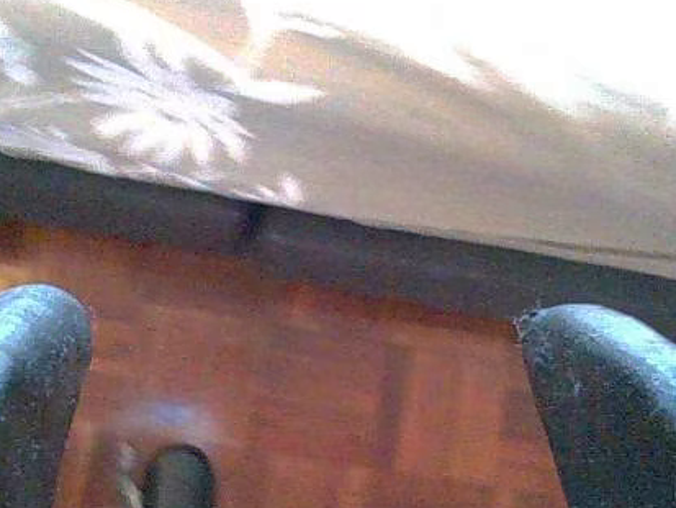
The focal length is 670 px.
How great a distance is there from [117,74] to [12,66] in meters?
0.046

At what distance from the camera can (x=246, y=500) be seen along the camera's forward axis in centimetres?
65.7

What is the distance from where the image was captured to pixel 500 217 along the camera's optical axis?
14.11 inches

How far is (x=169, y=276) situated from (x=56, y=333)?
590mm

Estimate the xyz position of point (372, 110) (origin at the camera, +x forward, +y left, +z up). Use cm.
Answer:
(28.4, -1.4, 6.1)

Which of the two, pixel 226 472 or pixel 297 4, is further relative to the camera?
pixel 226 472

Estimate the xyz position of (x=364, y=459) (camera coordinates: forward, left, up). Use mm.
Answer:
(678, -26, -215)

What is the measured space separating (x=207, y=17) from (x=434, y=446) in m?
0.545

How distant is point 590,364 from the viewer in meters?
0.086

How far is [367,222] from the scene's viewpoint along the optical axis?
0.383 metres

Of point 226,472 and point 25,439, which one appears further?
point 226,472

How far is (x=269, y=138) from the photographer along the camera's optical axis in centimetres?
30.8

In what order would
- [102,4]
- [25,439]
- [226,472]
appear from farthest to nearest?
[226,472] → [102,4] → [25,439]

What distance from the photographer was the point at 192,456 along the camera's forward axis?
2.080 ft

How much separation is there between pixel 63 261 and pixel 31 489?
62.1 cm

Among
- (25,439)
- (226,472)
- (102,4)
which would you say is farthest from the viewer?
(226,472)

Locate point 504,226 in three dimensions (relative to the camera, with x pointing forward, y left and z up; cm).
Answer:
(37.2, -9.1, 1.5)

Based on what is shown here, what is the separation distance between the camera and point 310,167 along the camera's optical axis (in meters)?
0.330

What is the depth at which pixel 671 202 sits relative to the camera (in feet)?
1.076

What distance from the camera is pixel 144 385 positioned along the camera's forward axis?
648 mm

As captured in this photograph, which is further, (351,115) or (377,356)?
(377,356)

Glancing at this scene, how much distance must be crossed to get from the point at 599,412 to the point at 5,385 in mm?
70
